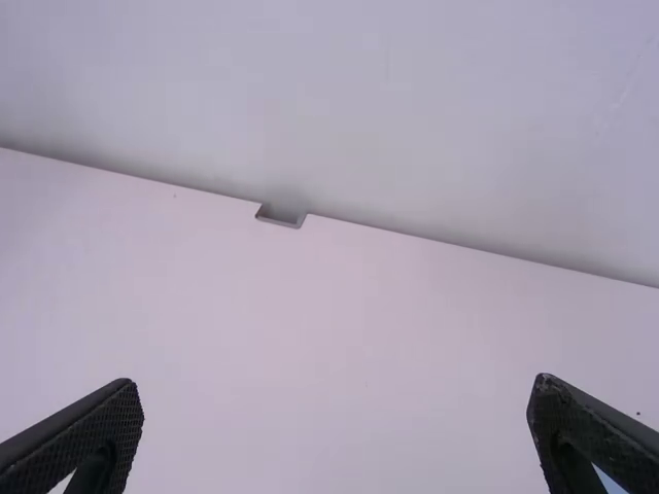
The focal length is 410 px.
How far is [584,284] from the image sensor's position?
46.5cm

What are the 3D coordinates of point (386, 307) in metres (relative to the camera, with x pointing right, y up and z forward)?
(0.061, -0.061, 0.444)

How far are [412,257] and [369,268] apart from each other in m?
0.056

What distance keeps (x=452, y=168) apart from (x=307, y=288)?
0.693 ft

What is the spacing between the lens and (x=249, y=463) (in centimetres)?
34.0

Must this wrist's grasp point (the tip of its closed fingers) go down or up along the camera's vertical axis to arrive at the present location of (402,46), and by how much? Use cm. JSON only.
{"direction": "up", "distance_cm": 22.4}

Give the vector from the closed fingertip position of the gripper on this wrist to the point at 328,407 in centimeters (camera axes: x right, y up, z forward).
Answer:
(-0.2, -10.8, 27.7)

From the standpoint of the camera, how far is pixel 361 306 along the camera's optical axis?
444 millimetres

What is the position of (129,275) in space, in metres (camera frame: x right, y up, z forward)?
(-0.236, -0.027, 0.470)

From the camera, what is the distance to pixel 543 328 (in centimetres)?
42.7

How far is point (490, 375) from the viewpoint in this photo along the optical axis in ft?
1.288

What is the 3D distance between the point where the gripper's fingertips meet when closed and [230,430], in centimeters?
30.4

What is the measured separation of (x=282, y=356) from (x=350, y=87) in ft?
0.930

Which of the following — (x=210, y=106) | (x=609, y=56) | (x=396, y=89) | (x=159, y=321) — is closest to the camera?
(x=609, y=56)

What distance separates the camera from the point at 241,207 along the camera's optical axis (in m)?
0.549

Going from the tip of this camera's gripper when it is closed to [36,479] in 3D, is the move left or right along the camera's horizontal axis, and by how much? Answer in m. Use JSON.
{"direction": "left", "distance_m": 0.048}

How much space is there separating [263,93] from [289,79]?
0.039 m

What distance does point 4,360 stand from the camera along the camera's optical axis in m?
0.399

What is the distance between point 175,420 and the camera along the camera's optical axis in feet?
1.188

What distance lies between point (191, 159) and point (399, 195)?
11.54 inches

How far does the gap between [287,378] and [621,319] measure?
363 mm

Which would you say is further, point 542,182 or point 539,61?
point 542,182

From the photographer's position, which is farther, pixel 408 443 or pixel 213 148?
pixel 213 148

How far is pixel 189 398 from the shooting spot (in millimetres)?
376

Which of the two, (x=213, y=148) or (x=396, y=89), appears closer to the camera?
(x=396, y=89)

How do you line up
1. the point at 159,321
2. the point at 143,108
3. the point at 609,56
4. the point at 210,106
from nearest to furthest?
the point at 609,56
the point at 159,321
the point at 210,106
the point at 143,108

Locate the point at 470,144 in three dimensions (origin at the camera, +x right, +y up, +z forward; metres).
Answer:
(0.146, 0.112, 0.422)
